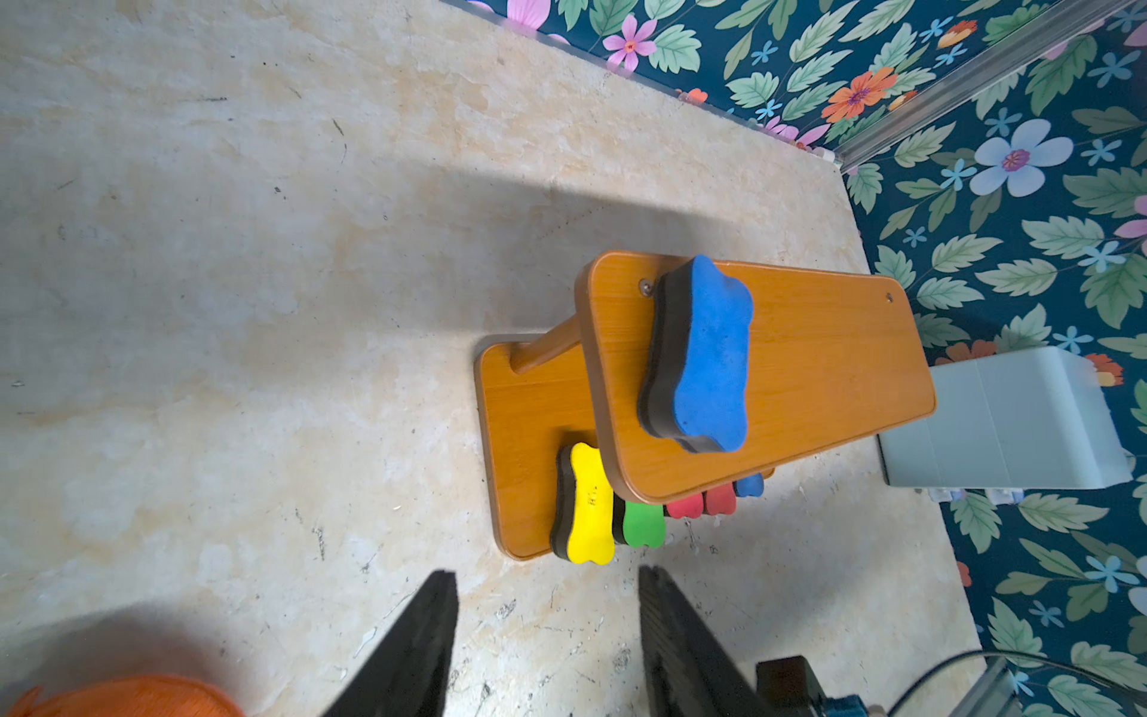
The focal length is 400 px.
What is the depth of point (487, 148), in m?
0.332
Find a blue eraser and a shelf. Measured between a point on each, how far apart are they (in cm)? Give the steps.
Blue eraser: pixel (706, 354), depth ≈ 15.3 cm
Shelf: pixel (807, 359), depth ≈ 22.4 cm
Difference in the image plane ≈ 8.4 cm
Depth difference = 22.4 − 15.3 = 7.1 cm
Straight-line distance = √(difference in the image plane² + depth difference²) = √(8.4² + 7.1²) = 11.0 cm
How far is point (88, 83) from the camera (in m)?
0.215
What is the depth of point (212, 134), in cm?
23.8
